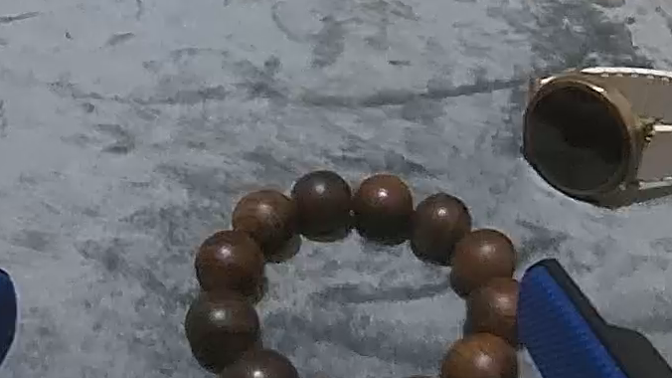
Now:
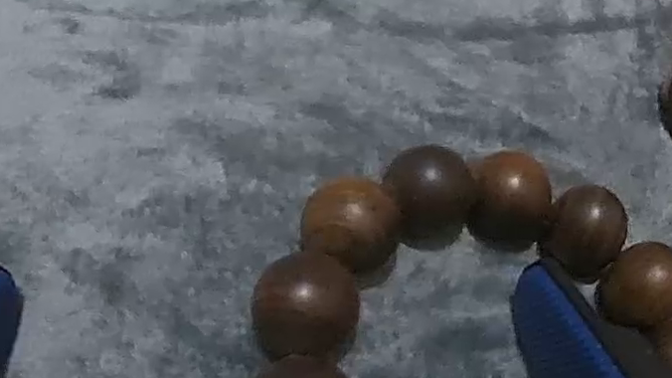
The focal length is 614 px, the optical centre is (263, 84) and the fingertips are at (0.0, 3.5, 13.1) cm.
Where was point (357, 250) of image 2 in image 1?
[262, 230]
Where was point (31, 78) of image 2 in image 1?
[61, 141]
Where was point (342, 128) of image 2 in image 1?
[270, 168]
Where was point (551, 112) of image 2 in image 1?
[427, 152]
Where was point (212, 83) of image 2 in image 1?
[183, 142]
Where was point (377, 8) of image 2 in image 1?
[303, 89]
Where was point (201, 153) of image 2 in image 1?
[173, 184]
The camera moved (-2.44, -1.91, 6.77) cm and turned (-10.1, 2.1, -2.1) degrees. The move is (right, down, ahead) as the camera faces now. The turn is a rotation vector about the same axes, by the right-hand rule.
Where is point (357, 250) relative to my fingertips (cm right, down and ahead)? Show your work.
In image 1: (262, 230)
Lens distortion: small
Without the rotation = (262, 230) rotated by (10.1, -2.1, 2.1) degrees = (236, 119)
Disparity in y = 119 - 250 = -131 px
Pixels from centre = 119 - 84 = 35 px
Depth = (focal length × move down - pixels from centre × move ahead) / disparity = (614 × (-1.91) - 35 × 6.77) / (-131) = (-1172.74 - 236.95) / (-131) = -1409.69 / (-131) = 10.8 cm
Right of the camera = (x - centre x) × depth / focal length = (357 - 263) × 10.8 / 614 = 1.7 cm
Down from the camera = (y - centre y) × depth / focal length = (250 - 84) × 10.8 / 614 = 2.9 cm
Offset = (right, down, depth) - fingertips = (1.7, 2.9, 10.8) - (0.0, 3.5, 13.1) = (1.7, -0.6, -2.3) cm
Between the fingers? maybe
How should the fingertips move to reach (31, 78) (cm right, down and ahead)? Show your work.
In image 1: (61, 141)
Lens distortion: small
Without the rotation = (61, 141) rotated by (10.1, -2.1, 2.1) degrees = (36, 25)
Disparity in y = 25 - 78 = -53 px
Pixels from centre = 25 - 84 = -59 px
Depth = (focal length × move down - pixels from centre × move ahead) / disparity = (614 × (-1.91) - (-59) × 6.77) / (-53) = (-1172.74 - (-399.43)) / (-53) = -773.31 / (-53) = 14.6 cm
Right of the camera ≈ -5.8 cm
Down from the camera ≈ -0.2 cm
Offset = (right, down, depth) - fingertips = (-5.8, -0.2, 14.6) - (0.0, 3.5, 13.1) = (-5.8, -3.7, 1.5) cm
Between the fingers? no
